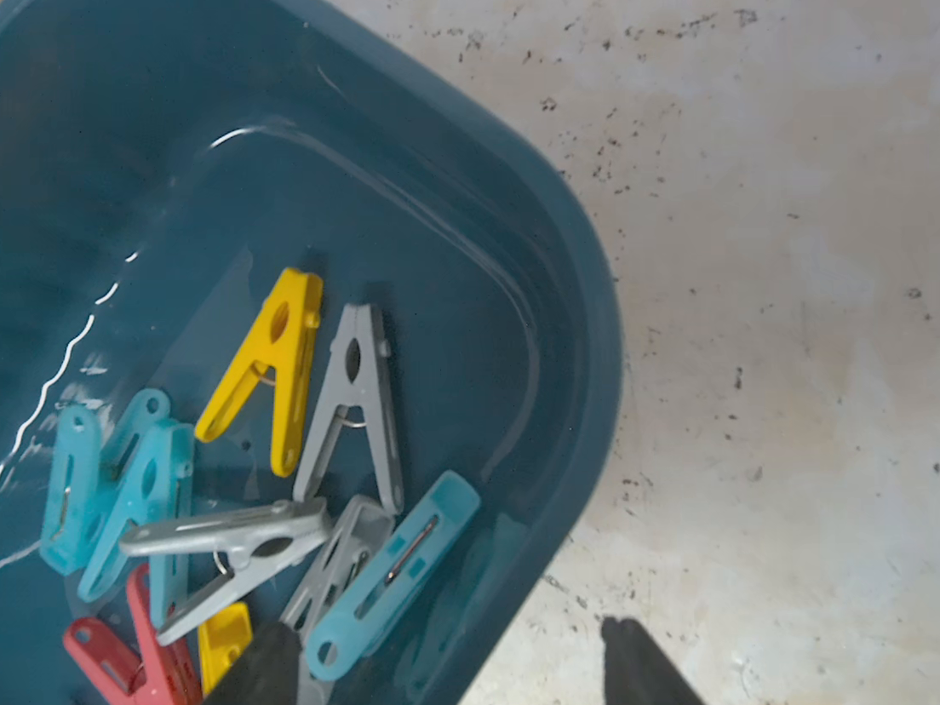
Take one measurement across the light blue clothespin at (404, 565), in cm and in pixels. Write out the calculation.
Physical span ≈ 6.2 cm
Endpoints: (312, 675), (471, 488)
Span in the image = √((471 - 312)² + (675 - 488)²) = 245 px
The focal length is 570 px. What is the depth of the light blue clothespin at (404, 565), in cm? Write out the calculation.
Depth = focal length · physical span / span in the image = 570 · 6.2 / 245 = 14.4 cm
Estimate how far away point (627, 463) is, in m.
0.157
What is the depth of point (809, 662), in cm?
14.6
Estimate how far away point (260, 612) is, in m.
0.170
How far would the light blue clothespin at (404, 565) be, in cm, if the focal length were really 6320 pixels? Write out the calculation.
Depth = focal length · physical span / span in the image = 6320 · 6.2 / 245 = 159.9 cm
